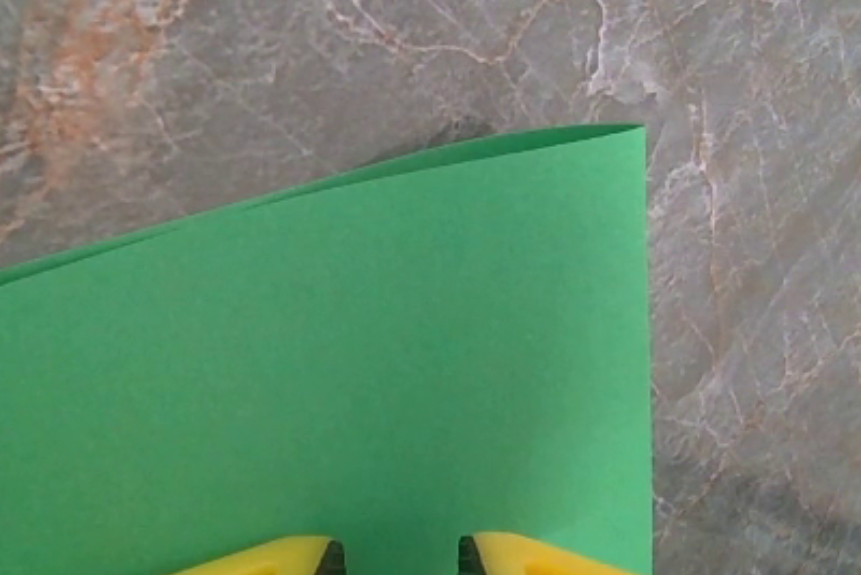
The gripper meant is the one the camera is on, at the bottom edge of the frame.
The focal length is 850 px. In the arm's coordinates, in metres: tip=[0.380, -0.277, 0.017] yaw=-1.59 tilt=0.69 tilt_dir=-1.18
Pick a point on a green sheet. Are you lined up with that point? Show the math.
Green sheet: at (388, 356)
Spot straight below the gripper: (385, 561)
Error right in the picture ≈ 0.001 m
Error up in the picture ≈ 0.024 m
Picture right, in the arm's axes = (cos(yaw), sin(yaw)) = (cos(-1.59), sin(-1.59)) = (-0.019, -1.000)
Picture up, in the arm's axes = (-sin(yaw), cos(yaw)) = (1.000, -0.019)
Move = error right · picture right + error up · picture up = 0.001 · (-0.019, -1.000) + 0.024 · (1.000, -0.019) = (0.024, -0.001) m
New position = tip + move = (0.380, -0.277) + (0.024, -0.001) = (0.404, -0.278) m
Distance to move = √(0.024² + (-0.001)²) = 0.024 m
Lined up (within 0.02 m)? 0.024 ≥ 0.02, so no
